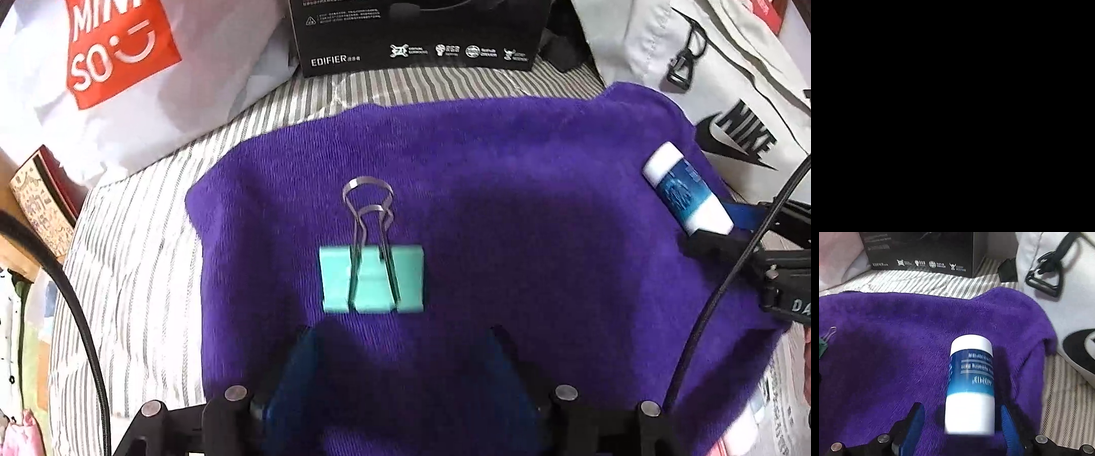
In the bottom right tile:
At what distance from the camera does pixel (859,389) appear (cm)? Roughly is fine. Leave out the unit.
15
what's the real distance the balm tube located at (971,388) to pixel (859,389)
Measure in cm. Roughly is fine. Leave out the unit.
12
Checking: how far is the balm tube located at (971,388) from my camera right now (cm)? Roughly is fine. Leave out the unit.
11
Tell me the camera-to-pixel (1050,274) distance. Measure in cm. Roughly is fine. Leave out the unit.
11
